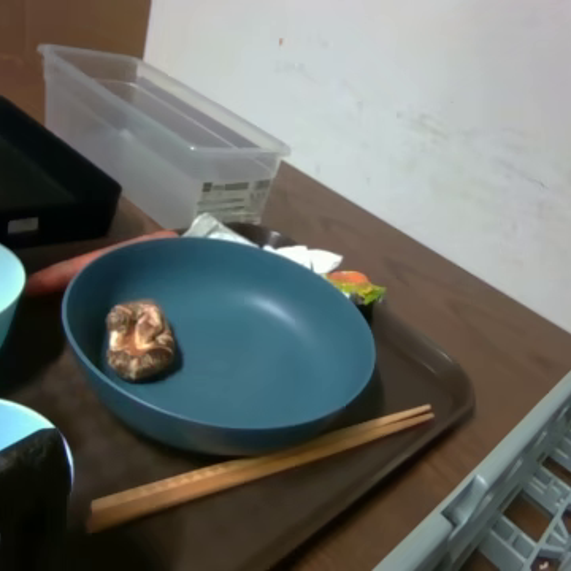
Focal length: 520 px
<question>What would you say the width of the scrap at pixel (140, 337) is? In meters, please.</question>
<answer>Roughly 0.041 meters</answer>
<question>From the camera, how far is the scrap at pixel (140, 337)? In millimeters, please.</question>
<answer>Roughly 333 millimeters</answer>
